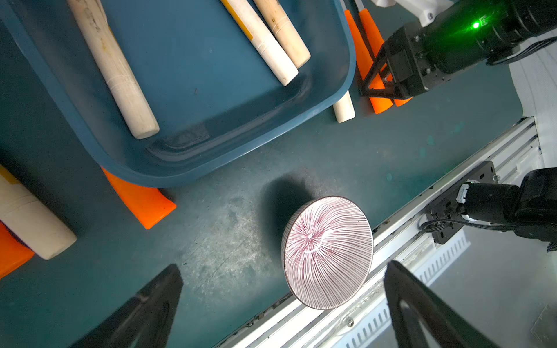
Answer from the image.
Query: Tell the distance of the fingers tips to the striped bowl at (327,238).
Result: Approximately 17.8 cm.
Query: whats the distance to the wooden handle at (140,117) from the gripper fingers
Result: Approximately 18.1 cm.
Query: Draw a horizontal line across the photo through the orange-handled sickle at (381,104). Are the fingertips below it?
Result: Yes.
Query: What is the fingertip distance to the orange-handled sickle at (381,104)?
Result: Approximately 28.5 cm.
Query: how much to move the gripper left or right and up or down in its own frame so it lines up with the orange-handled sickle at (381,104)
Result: Right 15.6 cm, up 3.9 cm.
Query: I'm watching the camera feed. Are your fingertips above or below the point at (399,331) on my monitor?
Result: Above.
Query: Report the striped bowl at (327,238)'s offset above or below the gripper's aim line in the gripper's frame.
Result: Down 10.3 cm.
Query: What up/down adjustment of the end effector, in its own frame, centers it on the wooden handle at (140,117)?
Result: Up 4.7 cm.
